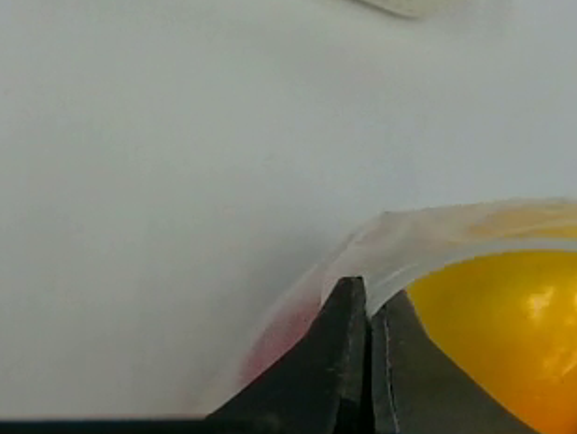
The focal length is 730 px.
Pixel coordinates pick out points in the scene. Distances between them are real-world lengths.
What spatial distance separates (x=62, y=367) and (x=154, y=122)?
13.9 centimetres

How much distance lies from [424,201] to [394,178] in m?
0.025

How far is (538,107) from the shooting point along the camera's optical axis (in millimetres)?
567

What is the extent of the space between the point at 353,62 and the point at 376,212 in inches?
4.28

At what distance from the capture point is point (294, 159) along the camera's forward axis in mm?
439

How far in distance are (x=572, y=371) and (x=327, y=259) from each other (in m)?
0.263

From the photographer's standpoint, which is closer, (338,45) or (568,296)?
(568,296)

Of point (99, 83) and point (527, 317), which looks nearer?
point (527, 317)

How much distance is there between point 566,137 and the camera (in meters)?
0.569

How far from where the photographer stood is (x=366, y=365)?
0.099 m

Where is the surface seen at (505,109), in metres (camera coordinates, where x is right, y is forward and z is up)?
(0.167, 0.547, 0.083)

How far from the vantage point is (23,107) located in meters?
0.377

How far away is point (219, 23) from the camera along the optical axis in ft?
1.480

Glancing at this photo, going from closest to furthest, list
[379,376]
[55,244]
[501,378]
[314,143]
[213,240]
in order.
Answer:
1. [379,376]
2. [501,378]
3. [55,244]
4. [213,240]
5. [314,143]

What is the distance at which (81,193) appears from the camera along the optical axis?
1.229 feet

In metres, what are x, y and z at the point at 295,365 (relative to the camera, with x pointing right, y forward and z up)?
(0.001, 0.098, -0.020)

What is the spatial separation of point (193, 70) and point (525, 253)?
1.003ft

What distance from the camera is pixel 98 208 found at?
1.233 feet

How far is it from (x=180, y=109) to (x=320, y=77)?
0.103 metres

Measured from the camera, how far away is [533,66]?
58.4 centimetres

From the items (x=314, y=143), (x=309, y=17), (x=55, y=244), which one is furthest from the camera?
(x=309, y=17)

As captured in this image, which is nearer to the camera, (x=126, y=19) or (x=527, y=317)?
(x=527, y=317)

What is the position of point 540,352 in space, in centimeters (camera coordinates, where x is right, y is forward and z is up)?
(5.5, 15.4, -2.9)
